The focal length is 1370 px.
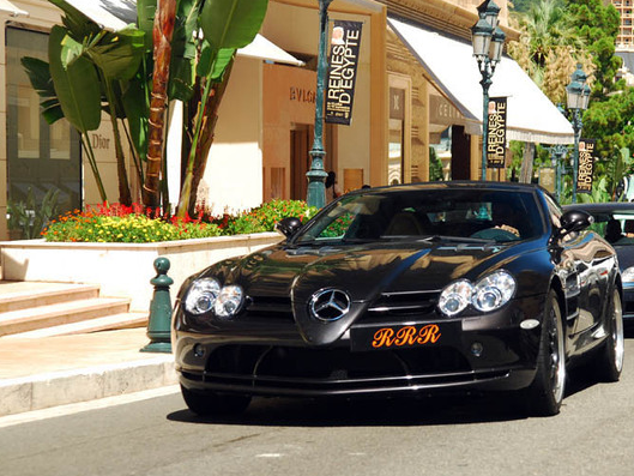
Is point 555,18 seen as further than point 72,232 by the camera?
Yes

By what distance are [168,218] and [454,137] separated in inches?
1102

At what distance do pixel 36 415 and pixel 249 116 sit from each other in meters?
17.2

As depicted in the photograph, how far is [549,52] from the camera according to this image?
228ft

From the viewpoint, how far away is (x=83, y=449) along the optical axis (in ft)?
23.9

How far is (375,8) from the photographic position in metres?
30.9

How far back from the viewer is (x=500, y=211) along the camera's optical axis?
9.24 m

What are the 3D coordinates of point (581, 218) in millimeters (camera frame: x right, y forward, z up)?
(1764, 9120, 128)

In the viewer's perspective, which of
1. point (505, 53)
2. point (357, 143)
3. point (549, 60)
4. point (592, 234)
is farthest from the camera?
point (549, 60)

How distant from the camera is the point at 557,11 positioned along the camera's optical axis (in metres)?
73.0

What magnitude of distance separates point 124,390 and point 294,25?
19.0 meters

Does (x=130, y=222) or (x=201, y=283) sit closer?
(x=201, y=283)

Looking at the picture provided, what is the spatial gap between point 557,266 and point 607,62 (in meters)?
69.8

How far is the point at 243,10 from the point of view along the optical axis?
54.9 ft

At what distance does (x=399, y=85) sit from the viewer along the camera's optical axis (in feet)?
114

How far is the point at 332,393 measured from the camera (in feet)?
24.8

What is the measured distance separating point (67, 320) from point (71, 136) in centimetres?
839

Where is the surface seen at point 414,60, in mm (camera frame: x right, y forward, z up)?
(2527, 35712, 4617)

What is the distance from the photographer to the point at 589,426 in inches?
310

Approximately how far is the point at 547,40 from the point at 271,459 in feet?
216

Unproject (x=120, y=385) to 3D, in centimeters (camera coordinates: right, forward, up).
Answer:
(-144, 1009, -108)

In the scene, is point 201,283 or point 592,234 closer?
point 201,283

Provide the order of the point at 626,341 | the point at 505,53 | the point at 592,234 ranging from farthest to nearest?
the point at 505,53 → the point at 626,341 → the point at 592,234
